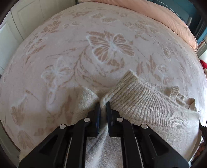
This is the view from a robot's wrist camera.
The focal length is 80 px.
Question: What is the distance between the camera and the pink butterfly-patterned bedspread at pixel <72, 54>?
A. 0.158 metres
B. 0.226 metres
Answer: A

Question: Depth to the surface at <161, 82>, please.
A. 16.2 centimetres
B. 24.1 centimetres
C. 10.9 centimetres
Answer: A

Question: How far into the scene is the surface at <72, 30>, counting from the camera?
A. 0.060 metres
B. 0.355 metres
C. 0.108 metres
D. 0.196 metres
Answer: D

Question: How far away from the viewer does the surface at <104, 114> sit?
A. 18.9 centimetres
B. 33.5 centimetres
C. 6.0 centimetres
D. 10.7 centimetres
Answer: D

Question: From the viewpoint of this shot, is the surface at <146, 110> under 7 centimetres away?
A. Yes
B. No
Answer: B

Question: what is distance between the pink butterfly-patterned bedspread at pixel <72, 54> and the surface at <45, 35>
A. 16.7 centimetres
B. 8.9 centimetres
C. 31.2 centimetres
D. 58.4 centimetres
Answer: A

